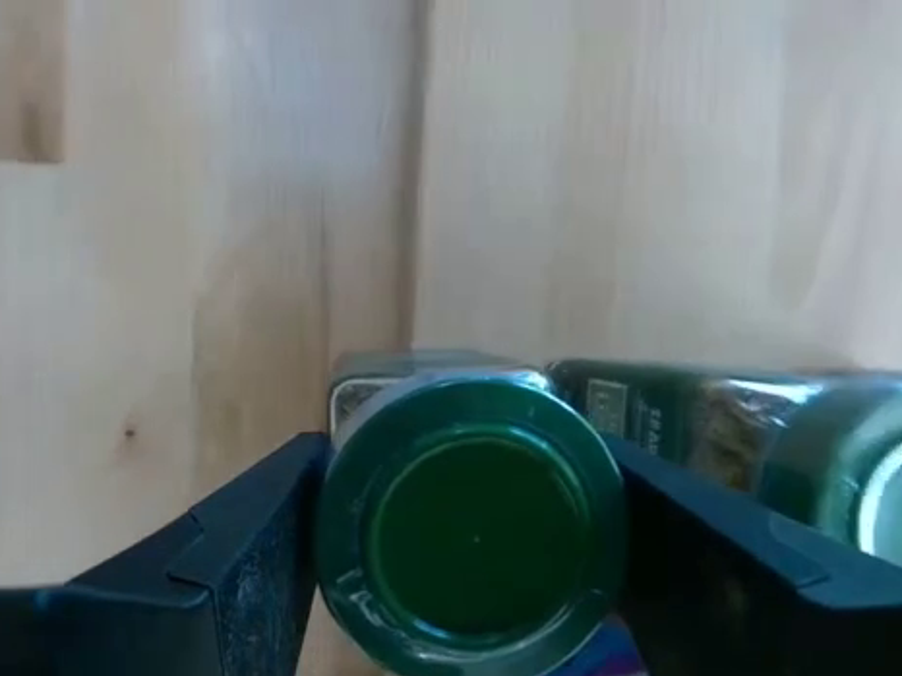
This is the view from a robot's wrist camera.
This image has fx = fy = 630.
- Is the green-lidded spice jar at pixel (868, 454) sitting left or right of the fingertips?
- Pretty sure it's right.
